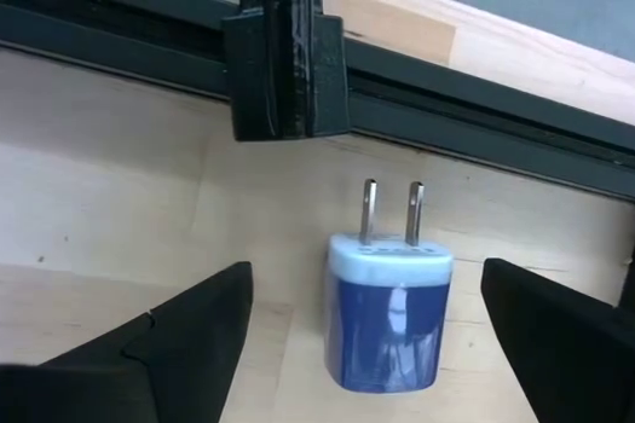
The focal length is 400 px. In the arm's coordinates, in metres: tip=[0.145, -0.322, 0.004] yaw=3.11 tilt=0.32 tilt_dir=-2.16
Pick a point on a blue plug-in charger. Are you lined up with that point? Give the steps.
Blue plug-in charger: at (388, 272)
Where the gripper would land: (378, 281)
Offset right in the image: about -0.002 m
Offset up in the image: about 0.007 m
Image right, in the arm's axes = (cos(yaw), sin(yaw)) = (cos(3.11), sin(3.11)) = (-1.000, 0.032)
Image up, in the arm's axes = (-sin(yaw), cos(yaw)) = (-0.032, -1.000)
Move = offset right * image right + offset up * image up = -0.002 * (-1.000, 0.032) + 0.007 * (-0.032, -1.000) = (0.002, -0.007) m
Goal = tip + move = (0.145, -0.322) + (0.002, -0.007) = (0.147, -0.329) m
Distance to move = sqrt(0.002^2 + (-0.007)^2) = 0.007 m
Lined up (within 0.02 m)? 0.007 < 0.02, so yes
